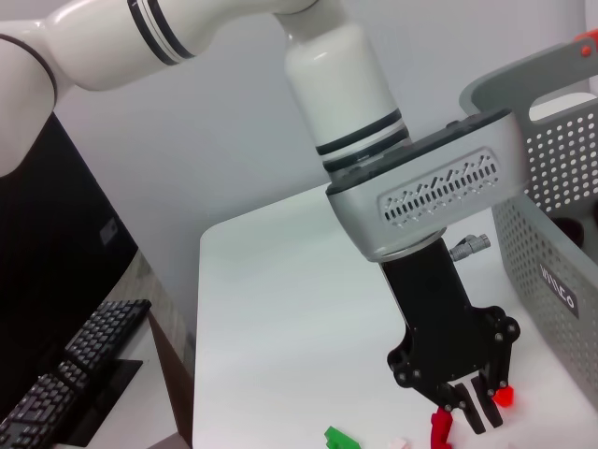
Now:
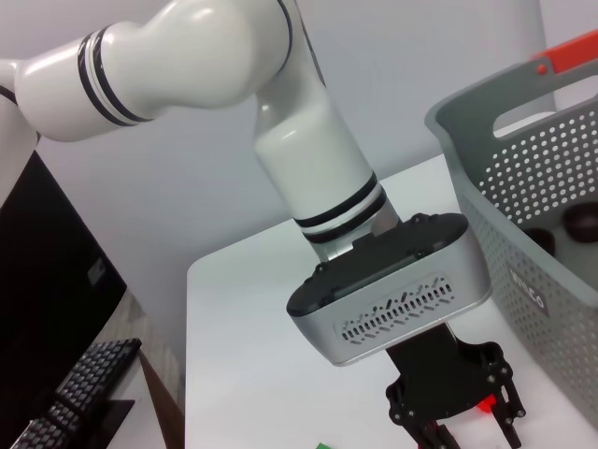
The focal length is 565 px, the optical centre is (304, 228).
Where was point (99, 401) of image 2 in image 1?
[107, 360]
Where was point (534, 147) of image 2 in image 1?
[571, 133]
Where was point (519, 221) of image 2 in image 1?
[548, 209]
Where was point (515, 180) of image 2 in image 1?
[547, 166]
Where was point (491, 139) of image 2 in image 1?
[526, 122]
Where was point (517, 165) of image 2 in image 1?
[551, 151]
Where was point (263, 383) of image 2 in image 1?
[273, 359]
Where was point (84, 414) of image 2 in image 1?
[92, 372]
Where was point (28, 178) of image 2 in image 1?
[46, 136]
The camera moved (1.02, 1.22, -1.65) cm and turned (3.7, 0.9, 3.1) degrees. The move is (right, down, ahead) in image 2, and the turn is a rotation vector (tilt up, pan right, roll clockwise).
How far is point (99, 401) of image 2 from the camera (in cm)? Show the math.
Match in image 1: (107, 360)
Lens distortion: small
Corrected for the turn = (107, 360) rotated by (-3.7, -0.9, -3.1) degrees = (102, 411)
Parallax in y = 411 - 401 = 10 px
Pixels from centre = 411 - 228 = 183 px
Depth = (focal length × move down - pixels from centre × move ahead) / parallax = (565 × 1.22 - 183 × (-1.65)) / 10 = (689.3 - (-301.95)) / 10 = 991.25 / 10 = 99.1 cm
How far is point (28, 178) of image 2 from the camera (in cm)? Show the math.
Match in image 1: (46, 136)
Lens distortion: small
Corrected for the turn = (46, 136) rotated by (-3.7, -0.9, -3.1) degrees = (34, 187)
Parallax in y = 187 - 178 = 9 px, too small to triangulate
Estimated depth ≈ 88.0 cm
